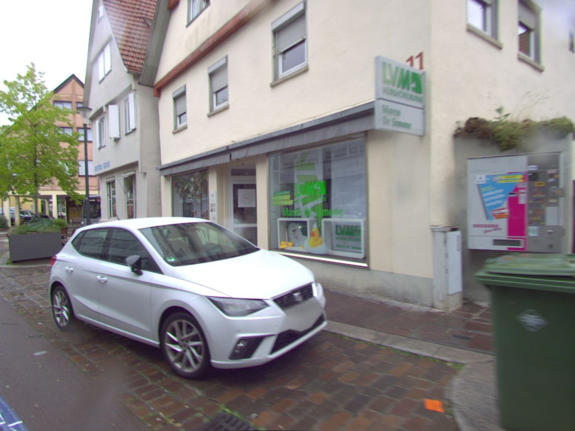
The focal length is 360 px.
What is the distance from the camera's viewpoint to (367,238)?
20.1 feet

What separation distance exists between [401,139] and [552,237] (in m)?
2.20

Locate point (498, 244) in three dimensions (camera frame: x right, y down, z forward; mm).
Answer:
(2744, 372, 4813)

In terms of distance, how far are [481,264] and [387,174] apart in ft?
5.82

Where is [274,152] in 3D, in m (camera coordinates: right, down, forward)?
(-0.30, -1.31, 7.64)

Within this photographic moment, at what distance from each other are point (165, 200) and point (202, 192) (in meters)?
2.54

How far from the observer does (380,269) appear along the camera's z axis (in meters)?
5.60

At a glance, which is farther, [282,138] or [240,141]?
[240,141]

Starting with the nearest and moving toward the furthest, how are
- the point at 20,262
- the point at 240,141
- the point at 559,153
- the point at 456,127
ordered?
the point at 559,153
the point at 456,127
the point at 240,141
the point at 20,262

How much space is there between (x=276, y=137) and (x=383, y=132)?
7.92 feet

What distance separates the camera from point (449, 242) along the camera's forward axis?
476 centimetres

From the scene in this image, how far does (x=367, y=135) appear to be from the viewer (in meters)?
6.12

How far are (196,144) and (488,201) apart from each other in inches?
320

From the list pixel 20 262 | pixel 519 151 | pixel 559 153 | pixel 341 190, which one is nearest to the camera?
pixel 559 153

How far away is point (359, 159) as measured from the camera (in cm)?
651

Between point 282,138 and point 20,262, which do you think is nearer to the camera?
point 282,138

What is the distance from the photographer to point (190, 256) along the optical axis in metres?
5.17

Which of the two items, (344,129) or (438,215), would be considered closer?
(438,215)

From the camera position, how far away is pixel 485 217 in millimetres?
4871

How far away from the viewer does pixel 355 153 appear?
6.62 meters

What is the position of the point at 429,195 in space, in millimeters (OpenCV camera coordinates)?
(1917, -266, 4976)

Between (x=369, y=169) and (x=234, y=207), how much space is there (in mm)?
5086

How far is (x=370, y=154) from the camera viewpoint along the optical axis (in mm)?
5678
